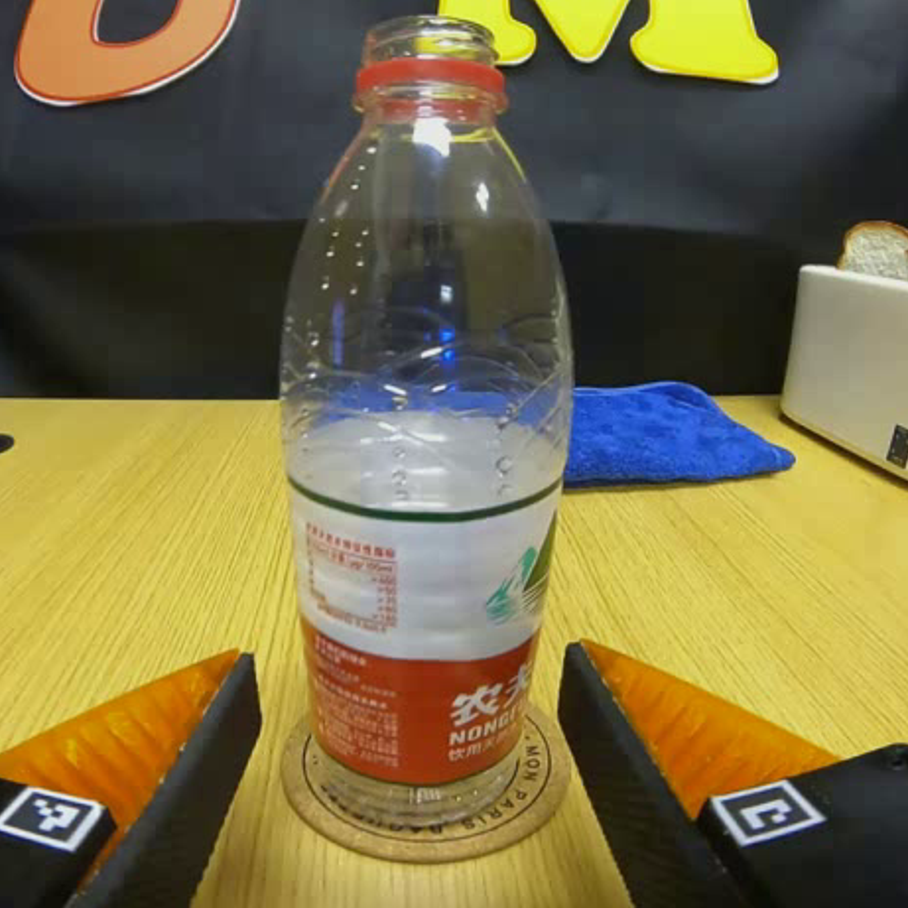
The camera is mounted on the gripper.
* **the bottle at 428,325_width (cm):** 4.9
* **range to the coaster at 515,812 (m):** 0.130
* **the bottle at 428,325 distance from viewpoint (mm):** 95
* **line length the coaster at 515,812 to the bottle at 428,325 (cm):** 14.0
